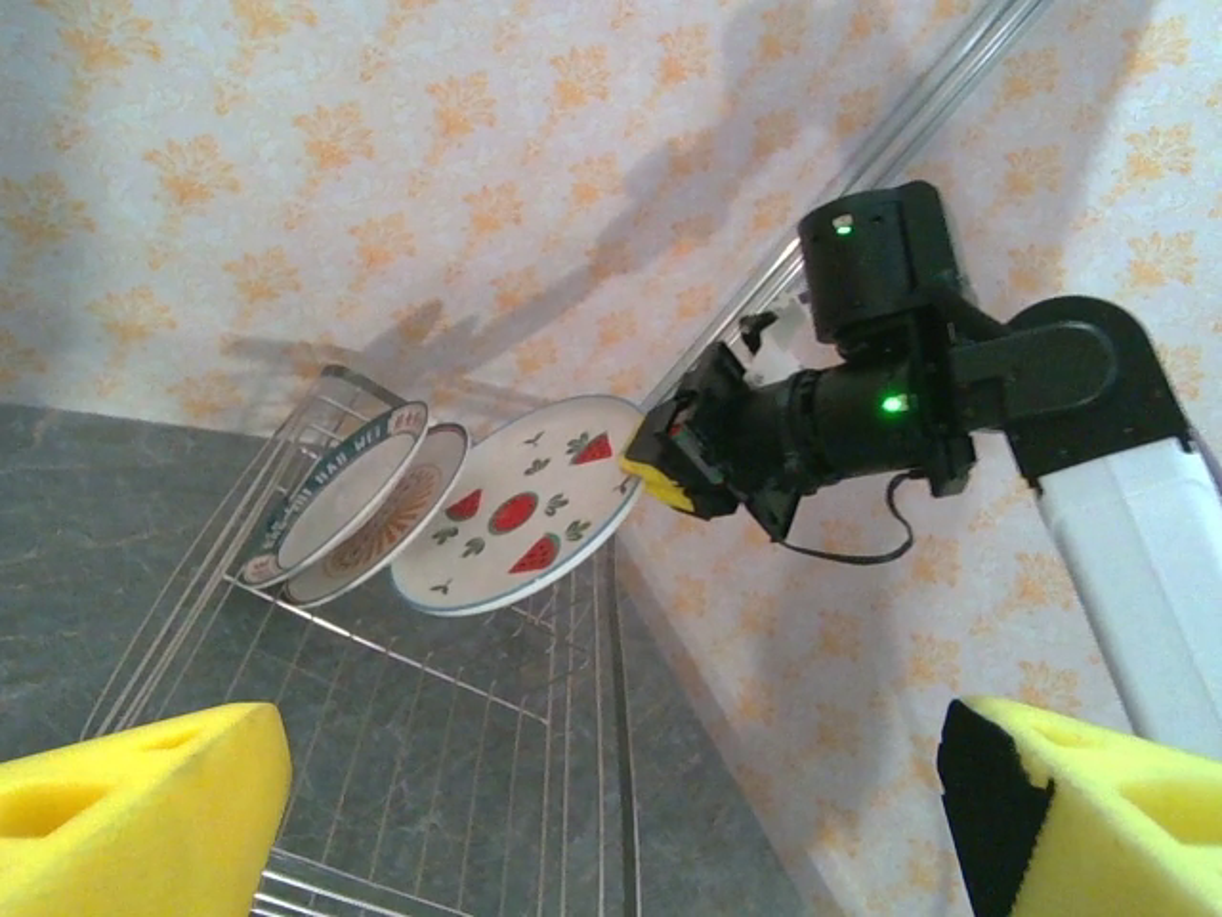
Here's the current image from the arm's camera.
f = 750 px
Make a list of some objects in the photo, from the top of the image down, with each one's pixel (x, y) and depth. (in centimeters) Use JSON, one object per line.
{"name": "brown patterned plate", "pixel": [438, 465], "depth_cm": 53.3}
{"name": "metal wire dish rack", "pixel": [482, 765], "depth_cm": 57.9}

